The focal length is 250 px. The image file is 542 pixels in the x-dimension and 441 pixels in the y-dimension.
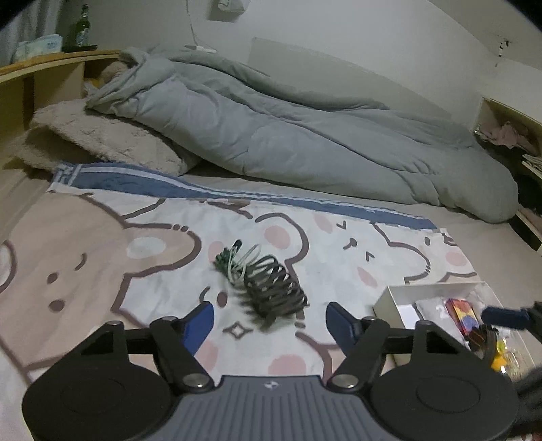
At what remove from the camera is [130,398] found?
48 millimetres

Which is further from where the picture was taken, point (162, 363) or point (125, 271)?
point (125, 271)

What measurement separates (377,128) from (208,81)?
0.59 metres

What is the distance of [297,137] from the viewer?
2.060 feet

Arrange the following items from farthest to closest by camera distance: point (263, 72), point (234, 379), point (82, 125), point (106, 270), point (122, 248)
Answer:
point (263, 72)
point (82, 125)
point (122, 248)
point (106, 270)
point (234, 379)

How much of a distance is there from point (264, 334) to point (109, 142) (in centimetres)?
47.1

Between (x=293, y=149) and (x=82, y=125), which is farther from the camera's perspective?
(x=293, y=149)

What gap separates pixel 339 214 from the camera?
0.52m

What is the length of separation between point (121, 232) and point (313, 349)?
0.34 meters

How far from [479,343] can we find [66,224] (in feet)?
2.27

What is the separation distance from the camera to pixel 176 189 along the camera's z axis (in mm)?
471

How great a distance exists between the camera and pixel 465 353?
6.0 centimetres

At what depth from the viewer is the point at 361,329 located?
0.333 feet

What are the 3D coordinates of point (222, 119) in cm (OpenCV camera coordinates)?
(-11.4, -30.1, 53.6)

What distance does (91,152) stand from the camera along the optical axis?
0.40m

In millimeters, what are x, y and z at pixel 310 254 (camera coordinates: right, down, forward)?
(66, 11, 420)

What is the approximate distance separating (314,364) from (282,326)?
65 mm

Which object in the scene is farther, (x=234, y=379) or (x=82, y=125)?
(x=82, y=125)

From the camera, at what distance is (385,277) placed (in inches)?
16.87

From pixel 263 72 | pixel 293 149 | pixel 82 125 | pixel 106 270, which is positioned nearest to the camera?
pixel 106 270

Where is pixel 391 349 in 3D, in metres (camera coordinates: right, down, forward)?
(0.047, 0.040, 0.086)

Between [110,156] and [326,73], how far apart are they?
0.95 metres

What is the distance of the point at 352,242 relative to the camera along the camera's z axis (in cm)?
46.1
